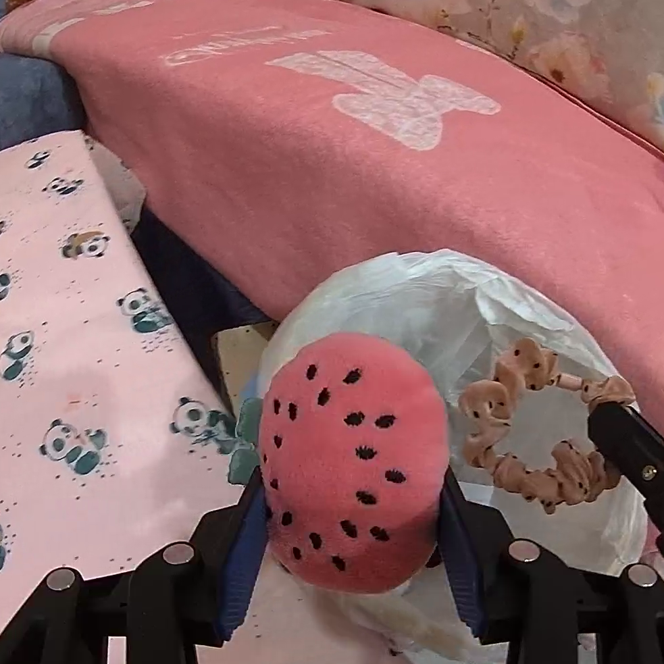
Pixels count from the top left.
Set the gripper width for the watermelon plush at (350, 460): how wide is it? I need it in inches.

2.0 inches.

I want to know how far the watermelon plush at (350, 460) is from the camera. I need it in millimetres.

98 millimetres.

